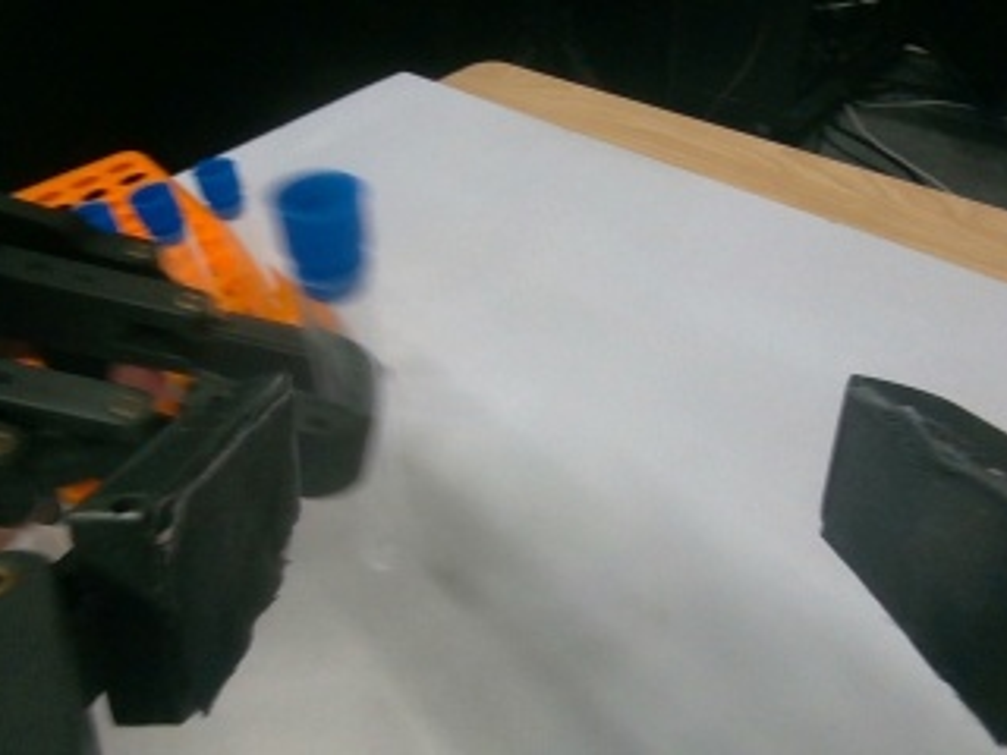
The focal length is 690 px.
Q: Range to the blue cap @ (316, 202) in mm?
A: Along the camera's viewing axis, the blue cap @ (316, 202) is 120 mm out.
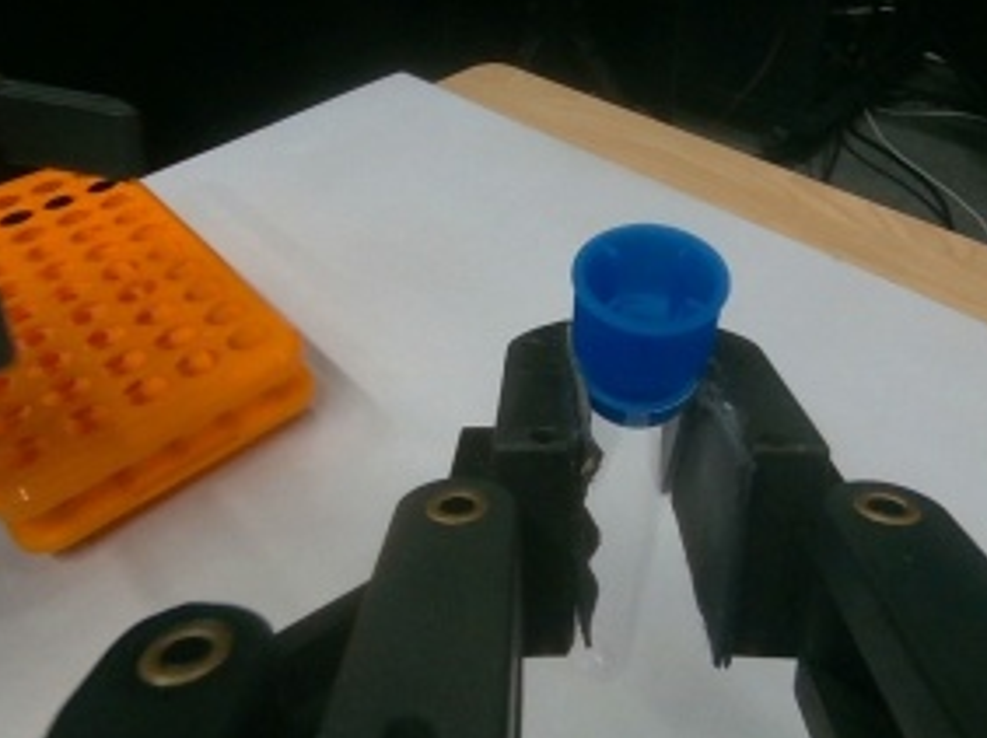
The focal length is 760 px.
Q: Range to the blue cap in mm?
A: Along the camera's viewing axis, the blue cap is 79 mm out.
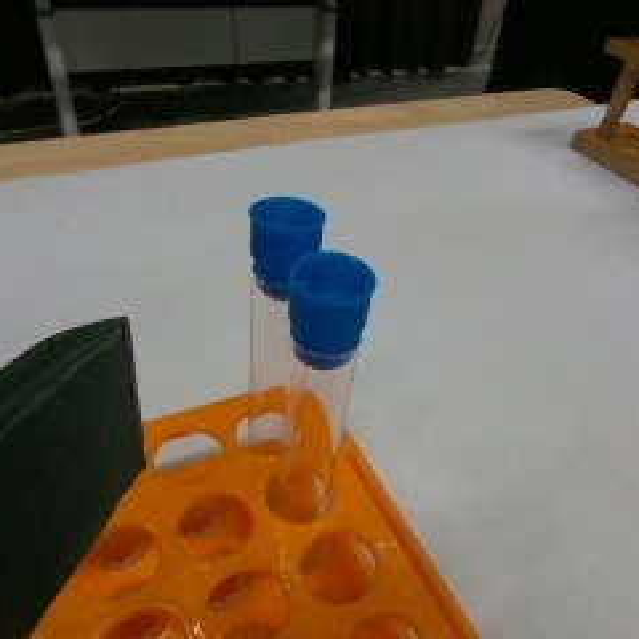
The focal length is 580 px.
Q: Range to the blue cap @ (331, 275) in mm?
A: Along the camera's viewing axis, the blue cap @ (331, 275) is 113 mm out.
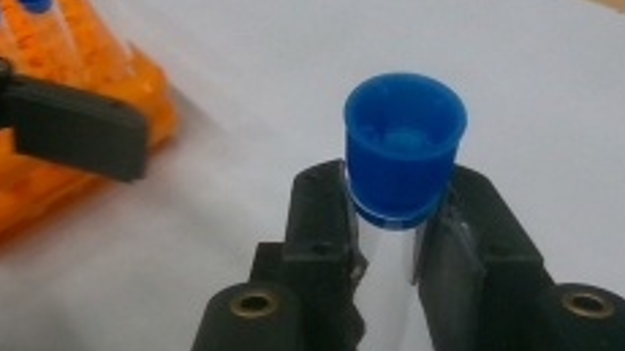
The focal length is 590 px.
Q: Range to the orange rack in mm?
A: Along the camera's viewing axis, the orange rack is 274 mm out.
